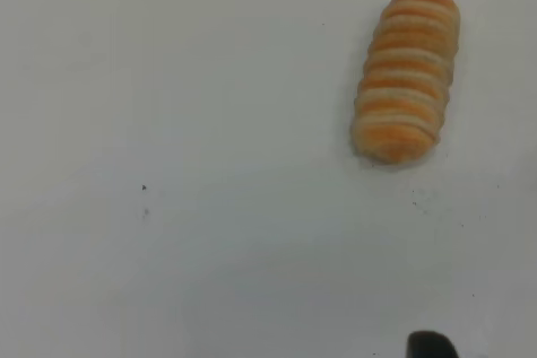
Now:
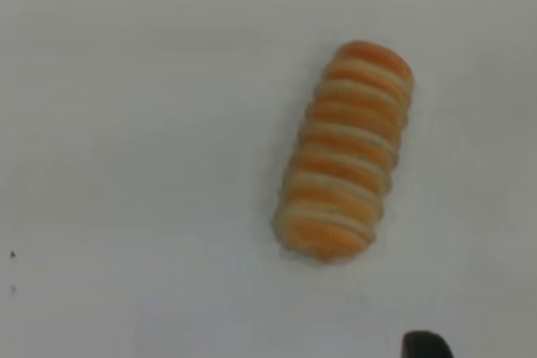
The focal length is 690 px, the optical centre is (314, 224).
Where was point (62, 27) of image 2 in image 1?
[167, 19]
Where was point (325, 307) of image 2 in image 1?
[401, 203]
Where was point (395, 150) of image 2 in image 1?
[448, 67]
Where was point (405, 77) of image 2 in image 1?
[451, 8]
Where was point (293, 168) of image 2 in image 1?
[361, 91]
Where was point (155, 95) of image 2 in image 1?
[243, 58]
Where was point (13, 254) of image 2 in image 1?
[144, 188]
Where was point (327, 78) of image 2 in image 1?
[383, 19]
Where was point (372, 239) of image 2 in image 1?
[436, 139]
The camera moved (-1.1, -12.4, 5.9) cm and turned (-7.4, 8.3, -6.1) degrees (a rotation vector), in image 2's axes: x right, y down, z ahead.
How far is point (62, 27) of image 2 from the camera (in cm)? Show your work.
In image 1: (167, 19)
Lens distortion: small
Without the rotation = (167, 19) rotated by (7.4, -8.3, 6.1) degrees = (78, -115)
Parallax in y = -115 - 27 = -142 px
Pixels from centre = -115 - 224 = -339 px
Depth = (focal length * move down - pixels from centre * move ahead) / parallax = (690 * (-12.4) - (-339) * 5.9) / (-142) = (-8556 - (-2000.1)) / (-142) = -6555.9 / (-142) = 46.2 cm
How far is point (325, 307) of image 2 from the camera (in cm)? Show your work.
In image 1: (401, 203)
Lens distortion: small
Without the rotation = (401, 203) rotated by (7.4, -8.3, 6.1) degrees = (308, 118)
Parallax in y = 118 - 307 = -189 px
Pixels from centre = 118 - 224 = -106 px
Depth = (focal length * move down - pixels from centre * move ahead) / parallax = (690 * (-12.4) - (-106) * 5.9) / (-189) = (-8556 - (-625.4)) / (-189) = -7930.6 / (-189) = 42.0 cm
